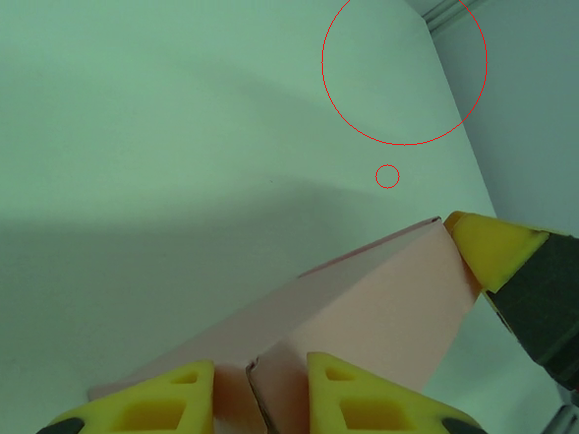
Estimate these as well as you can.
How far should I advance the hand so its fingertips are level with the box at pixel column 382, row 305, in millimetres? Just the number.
37
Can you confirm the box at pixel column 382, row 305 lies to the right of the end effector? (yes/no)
Yes
